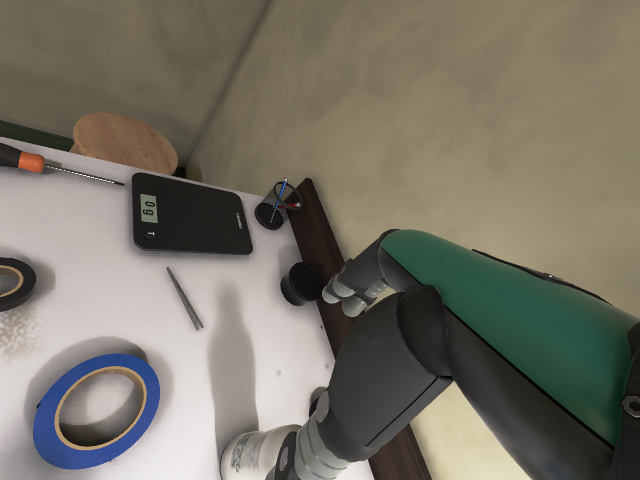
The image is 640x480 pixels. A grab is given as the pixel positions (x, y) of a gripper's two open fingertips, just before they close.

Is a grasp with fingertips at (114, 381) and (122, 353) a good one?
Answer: Yes

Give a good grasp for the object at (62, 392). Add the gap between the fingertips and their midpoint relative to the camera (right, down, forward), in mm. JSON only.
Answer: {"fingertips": [[58, 369], [86, 393]], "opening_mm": 42, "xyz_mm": [-290, 166, 310]}

